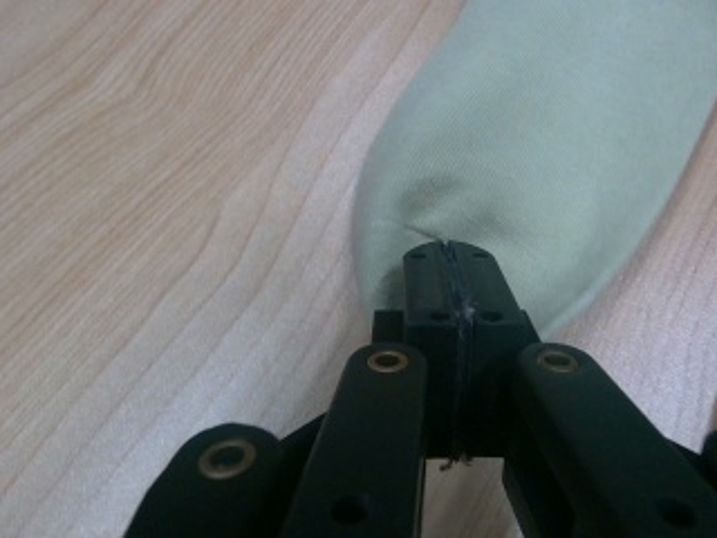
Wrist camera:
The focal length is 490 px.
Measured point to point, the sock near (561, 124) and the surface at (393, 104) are 47 mm apart.
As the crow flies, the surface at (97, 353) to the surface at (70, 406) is 13 mm.
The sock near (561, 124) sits 108 mm from the camera.
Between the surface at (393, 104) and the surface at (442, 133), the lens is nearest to the surface at (442, 133).
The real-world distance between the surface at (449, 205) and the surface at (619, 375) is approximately 52 mm.
